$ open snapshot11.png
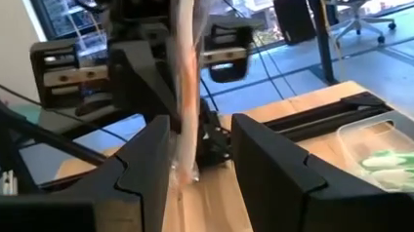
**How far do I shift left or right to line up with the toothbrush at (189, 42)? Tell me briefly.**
Should be 0.3 centimeters to the left.

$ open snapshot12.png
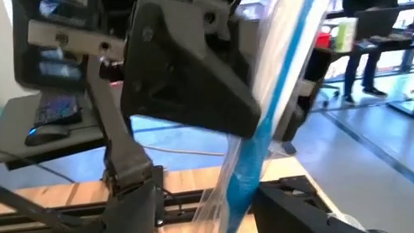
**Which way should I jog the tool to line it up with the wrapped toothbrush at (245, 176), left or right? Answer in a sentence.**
The answer is right.

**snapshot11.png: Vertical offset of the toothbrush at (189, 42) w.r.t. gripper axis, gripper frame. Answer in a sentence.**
You need 1.5 centimeters up.

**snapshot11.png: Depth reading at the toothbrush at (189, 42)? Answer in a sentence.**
The toothbrush at (189, 42) sits about 15.5 centimeters away.

